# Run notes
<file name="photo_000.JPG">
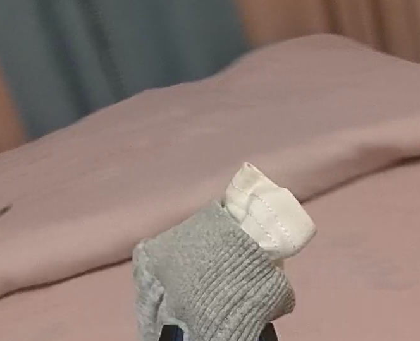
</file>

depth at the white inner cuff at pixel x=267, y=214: 4.8 inches
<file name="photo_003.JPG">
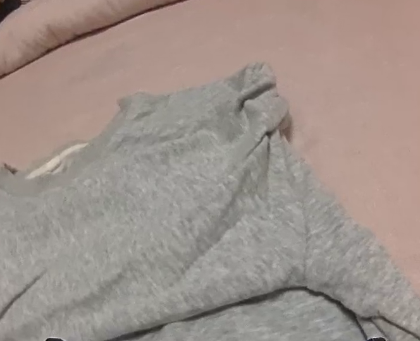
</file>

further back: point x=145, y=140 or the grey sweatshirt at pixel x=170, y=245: point x=145, y=140
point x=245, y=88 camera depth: 11.1 inches
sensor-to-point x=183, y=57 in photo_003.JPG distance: 16.2 inches
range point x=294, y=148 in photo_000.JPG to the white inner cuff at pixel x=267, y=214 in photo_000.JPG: 20.4 inches
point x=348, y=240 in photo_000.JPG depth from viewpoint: 19.0 inches
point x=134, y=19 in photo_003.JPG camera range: 22.5 inches
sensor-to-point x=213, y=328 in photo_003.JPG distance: 6.9 inches
